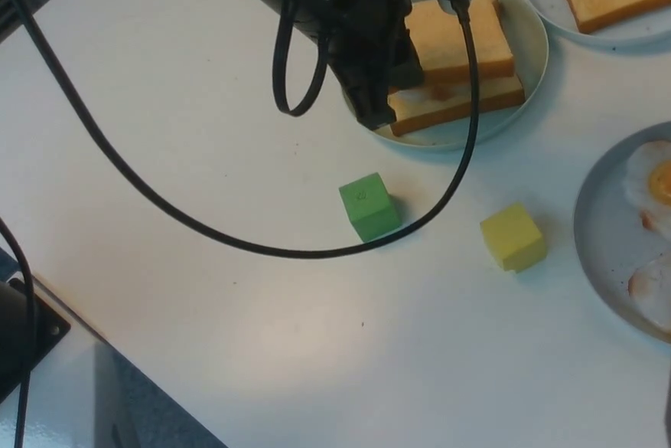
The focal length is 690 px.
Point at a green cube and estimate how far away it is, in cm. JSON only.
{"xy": [368, 203], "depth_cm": 54.2}
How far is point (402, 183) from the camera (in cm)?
59.2
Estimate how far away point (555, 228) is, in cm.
55.0
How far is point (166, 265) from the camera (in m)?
0.588
